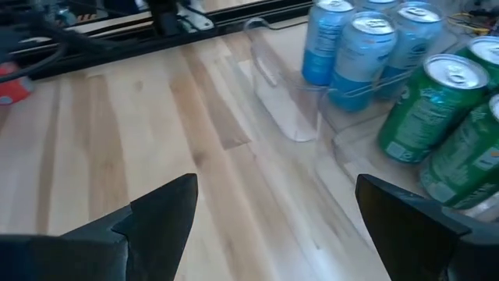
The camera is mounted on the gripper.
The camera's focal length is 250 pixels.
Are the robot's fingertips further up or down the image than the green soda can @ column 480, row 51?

down

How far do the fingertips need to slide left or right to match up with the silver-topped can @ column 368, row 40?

right 5 inches

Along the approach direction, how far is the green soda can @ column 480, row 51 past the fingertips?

7 inches

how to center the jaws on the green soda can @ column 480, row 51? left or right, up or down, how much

right 9 inches / up 2 inches

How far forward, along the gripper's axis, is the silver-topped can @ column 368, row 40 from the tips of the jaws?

9 inches

